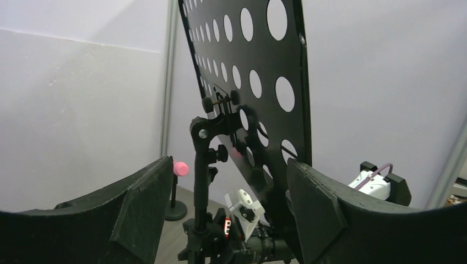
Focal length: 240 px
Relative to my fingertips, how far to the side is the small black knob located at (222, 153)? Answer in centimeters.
1.3 centimeters to the left to line up with the small black knob located at (222, 153).
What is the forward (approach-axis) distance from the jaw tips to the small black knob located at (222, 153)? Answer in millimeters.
That'd be 122 millimeters.
